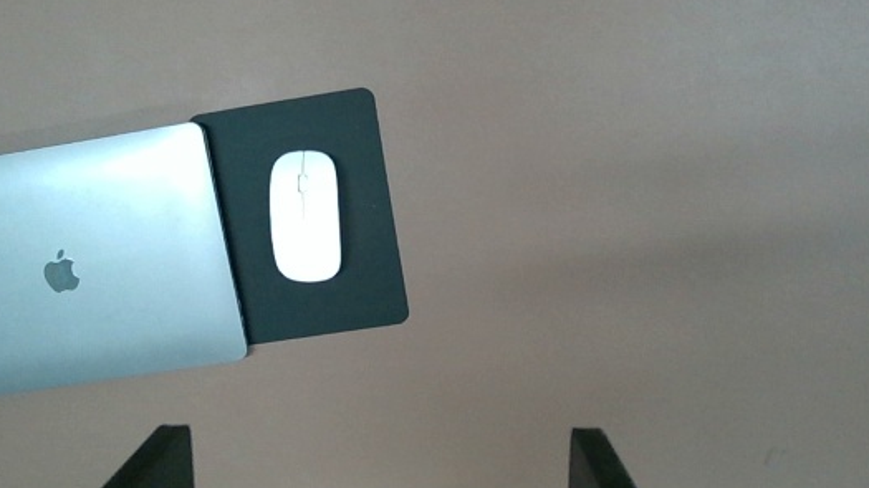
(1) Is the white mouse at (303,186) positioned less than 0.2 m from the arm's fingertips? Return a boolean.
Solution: false
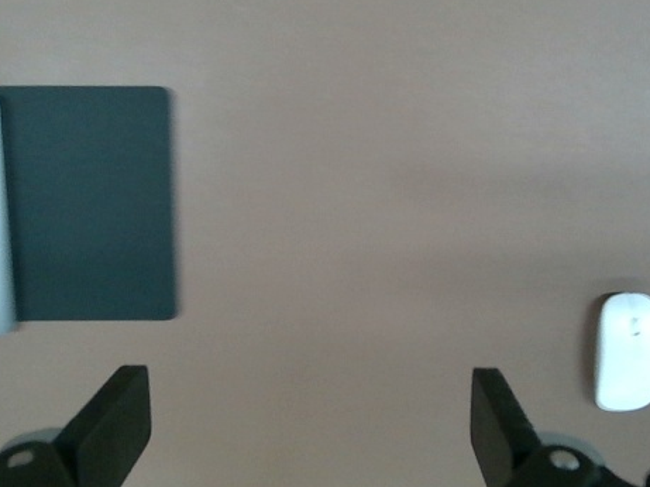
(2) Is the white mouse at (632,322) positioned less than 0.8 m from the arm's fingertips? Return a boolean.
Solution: true
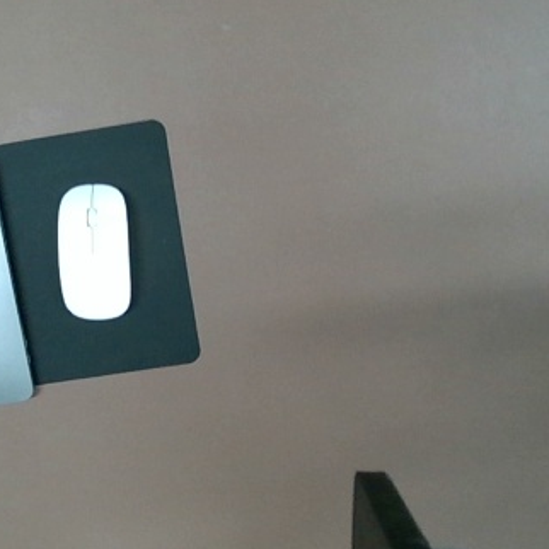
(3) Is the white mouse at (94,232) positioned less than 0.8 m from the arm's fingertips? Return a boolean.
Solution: true
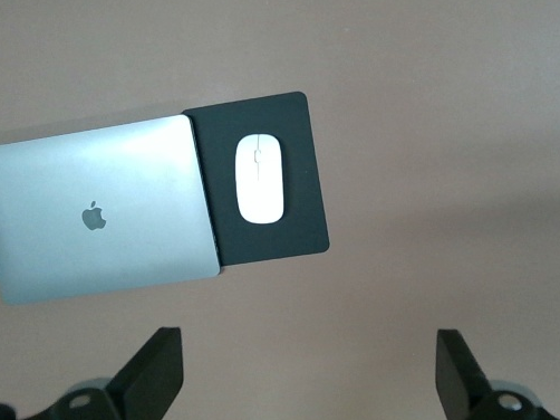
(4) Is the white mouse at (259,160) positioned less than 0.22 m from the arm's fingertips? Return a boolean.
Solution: false
